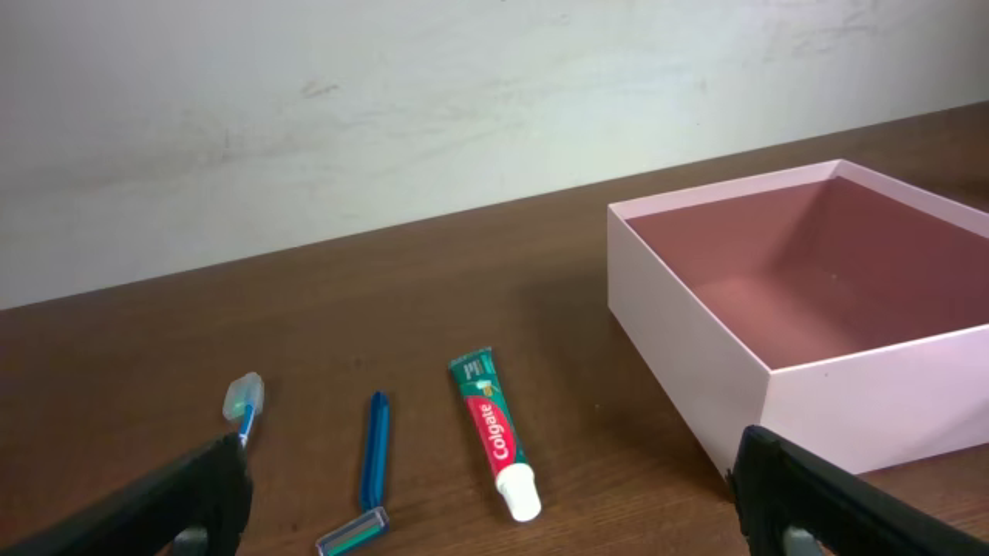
Question: Which side would I find the toothpaste tube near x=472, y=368 on relative to my fingers, left or right?
Answer: left

Question: Teleop check — nudging the hand 500 millimetres forward, would it still be short of the toothpaste tube? Write 1 for yes and 0 for no.
Answer: 0

